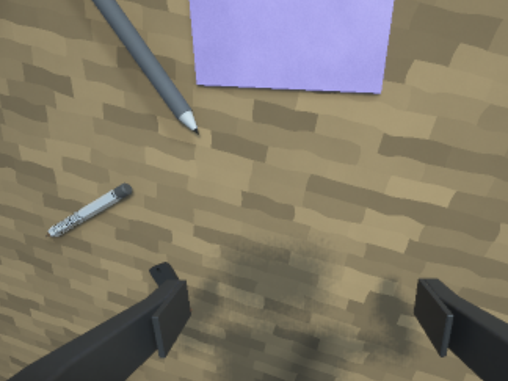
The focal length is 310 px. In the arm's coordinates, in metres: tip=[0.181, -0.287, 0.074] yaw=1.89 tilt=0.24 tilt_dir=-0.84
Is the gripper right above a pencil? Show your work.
Pencil: at (90, 210)
Going straight down, the gripper lands at: (321, 244)
Offset right in the image ≈ -0.167 m
Offset up in the image ≈ 0.014 m
Image right, in the arm's axes = (cos(yaw), sin(yaw)) = (cos(1.89), sin(1.89)) = (-0.314, 0.949)
Image up, in the arm's axes = (-sin(yaw), cos(yaw)) = (-0.949, -0.314)
Move = offset right * image right + offset up * image up = -0.167 * (-0.314, 0.949) + 0.014 * (-0.949, -0.314) = (0.039, -0.163) m
Goal = tip + move = (0.181, -0.287) + (0.039, -0.163) = (0.220, -0.450) m
Length of the move = sqrt(0.039^2 + (-0.163)^2) = 0.168 m
Lined up (within 0.02 m)? 0.168 >= 0.02, so no
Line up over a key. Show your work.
Key: at (162, 273)
Going straight down, the gripper lands at: (321, 244)
Offset right in the image ≈ -0.122 m
Offset up in the image ≈ -0.034 m
Image right, in the arm's axes = (cos(yaw), sin(yaw)) = (cos(1.89), sin(1.89)) = (-0.314, 0.949)
Image up, in the arm's axes = (-sin(yaw), cos(yaw)) = (-0.949, -0.314)
Move = offset right * image right + offset up * image up = -0.122 * (-0.314, 0.949) + (-0.034) * (-0.949, -0.314) = (0.071, -0.105) m
Goal = tip + move = (0.181, -0.287) + (0.071, -0.105) = (0.252, -0.392) m
Length of the move = sqrt(0.071^2 + (-0.105)^2) = 0.127 m
Lined up before moving (within 0.02 m)? 0.127 >= 0.02, so no
